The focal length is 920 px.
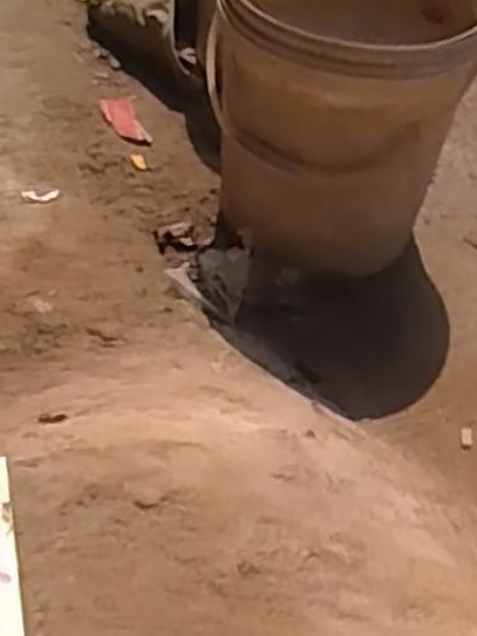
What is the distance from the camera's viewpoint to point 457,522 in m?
0.98

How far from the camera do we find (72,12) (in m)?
1.59

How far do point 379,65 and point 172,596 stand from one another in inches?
22.99

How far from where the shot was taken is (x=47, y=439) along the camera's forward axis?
0.81 metres

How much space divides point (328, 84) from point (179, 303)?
1.063 ft

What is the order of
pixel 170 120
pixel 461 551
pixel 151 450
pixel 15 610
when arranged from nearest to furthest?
pixel 15 610, pixel 151 450, pixel 461 551, pixel 170 120

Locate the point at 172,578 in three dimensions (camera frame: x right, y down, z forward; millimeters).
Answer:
(-51, 201, 742)

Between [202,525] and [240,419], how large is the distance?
166 mm

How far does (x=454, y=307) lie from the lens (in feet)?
4.02

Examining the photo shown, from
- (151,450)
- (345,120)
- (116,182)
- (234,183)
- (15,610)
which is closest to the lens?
(15,610)

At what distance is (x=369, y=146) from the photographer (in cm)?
107.6

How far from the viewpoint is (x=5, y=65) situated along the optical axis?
1.33 metres

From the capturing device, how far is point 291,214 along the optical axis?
116.6cm

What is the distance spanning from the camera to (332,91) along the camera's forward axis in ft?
3.33

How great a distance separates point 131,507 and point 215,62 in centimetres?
58.7

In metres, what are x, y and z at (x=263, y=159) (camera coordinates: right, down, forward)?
(0.030, -0.193, 1.114)

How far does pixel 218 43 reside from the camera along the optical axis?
1073mm

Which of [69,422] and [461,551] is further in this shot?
[461,551]

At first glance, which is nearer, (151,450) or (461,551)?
(151,450)

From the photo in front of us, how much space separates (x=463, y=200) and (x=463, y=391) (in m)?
0.33

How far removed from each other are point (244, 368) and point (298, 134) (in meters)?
0.28

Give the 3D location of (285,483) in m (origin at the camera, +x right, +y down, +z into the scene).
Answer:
(0.043, 0.151, 0.871)

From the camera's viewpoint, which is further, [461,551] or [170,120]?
[170,120]
